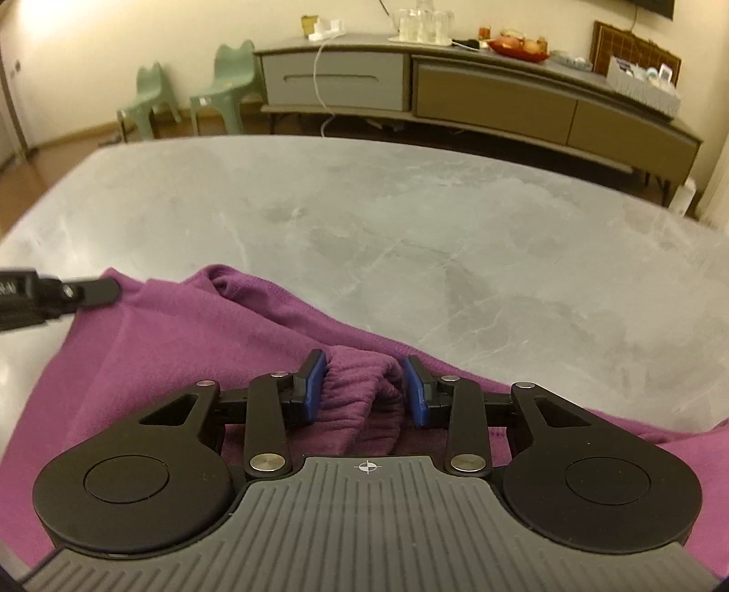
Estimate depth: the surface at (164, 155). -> 14.7 in
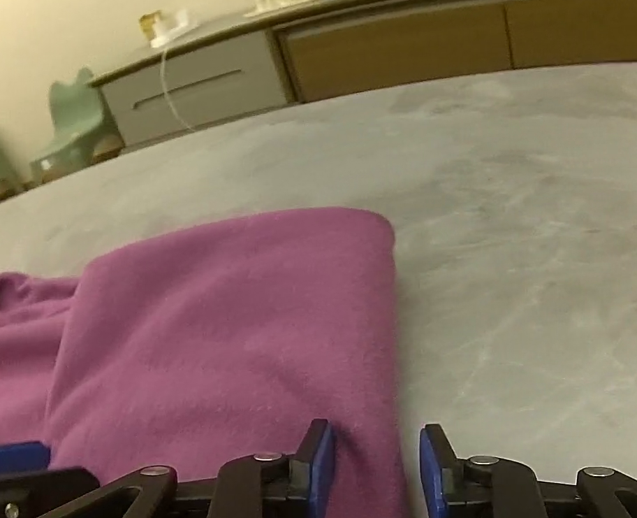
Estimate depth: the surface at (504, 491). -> 3.1 in
